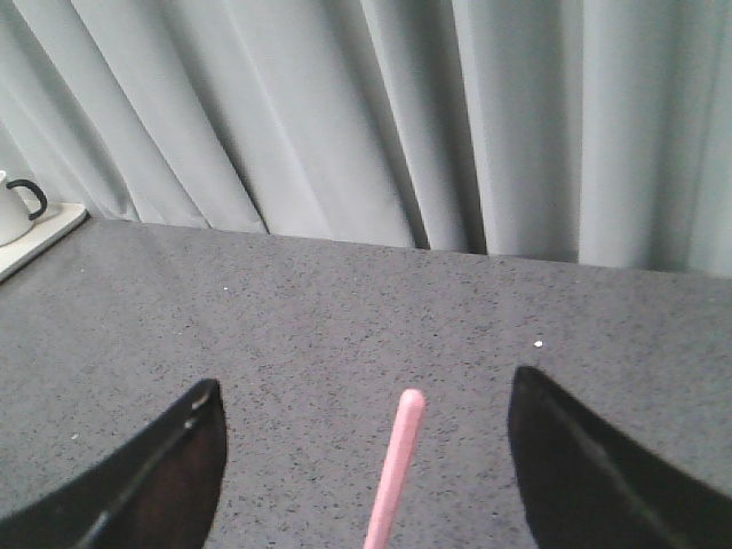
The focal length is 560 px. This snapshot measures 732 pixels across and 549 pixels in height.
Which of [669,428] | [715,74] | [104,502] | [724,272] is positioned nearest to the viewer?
[104,502]

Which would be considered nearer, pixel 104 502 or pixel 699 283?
pixel 104 502

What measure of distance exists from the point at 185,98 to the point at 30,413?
34.2 cm

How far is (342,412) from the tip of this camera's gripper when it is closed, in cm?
33.1

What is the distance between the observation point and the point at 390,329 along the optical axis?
494 mm

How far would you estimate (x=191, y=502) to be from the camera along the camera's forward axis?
0.092m

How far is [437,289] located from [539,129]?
16.4 centimetres

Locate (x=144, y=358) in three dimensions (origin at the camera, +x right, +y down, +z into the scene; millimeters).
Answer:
(-212, 95, 553)

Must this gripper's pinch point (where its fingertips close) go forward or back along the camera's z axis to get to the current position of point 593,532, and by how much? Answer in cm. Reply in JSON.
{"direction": "back", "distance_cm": 3.8}

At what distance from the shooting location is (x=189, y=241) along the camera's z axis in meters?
0.714

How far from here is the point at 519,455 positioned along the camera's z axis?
4.25 inches

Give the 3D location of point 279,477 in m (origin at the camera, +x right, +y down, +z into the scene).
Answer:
(-0.059, 0.154, 0.404)

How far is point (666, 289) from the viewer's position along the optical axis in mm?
447

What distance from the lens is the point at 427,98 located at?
48.1 cm

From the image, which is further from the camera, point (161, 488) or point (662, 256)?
point (662, 256)

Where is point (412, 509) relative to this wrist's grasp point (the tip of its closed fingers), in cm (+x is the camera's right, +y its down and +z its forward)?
(2.9, 12.6, 24.3)

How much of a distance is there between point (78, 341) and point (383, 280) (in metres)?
0.337

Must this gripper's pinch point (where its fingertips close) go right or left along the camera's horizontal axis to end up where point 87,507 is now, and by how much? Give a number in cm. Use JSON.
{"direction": "left", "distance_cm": 3.7}

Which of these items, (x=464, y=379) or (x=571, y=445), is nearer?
(x=571, y=445)

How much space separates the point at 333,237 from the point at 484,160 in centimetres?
20.8

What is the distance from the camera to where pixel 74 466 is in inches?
18.31

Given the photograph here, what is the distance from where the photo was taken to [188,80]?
58.7cm

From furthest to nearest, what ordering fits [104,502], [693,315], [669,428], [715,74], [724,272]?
[724,272] → [693,315] → [715,74] → [669,428] → [104,502]

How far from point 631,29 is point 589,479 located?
1.215ft

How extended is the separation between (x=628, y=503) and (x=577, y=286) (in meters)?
0.432

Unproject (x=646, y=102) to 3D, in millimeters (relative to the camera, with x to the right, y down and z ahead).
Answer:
(201, -112, 401)

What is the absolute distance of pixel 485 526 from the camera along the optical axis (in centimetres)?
34.0
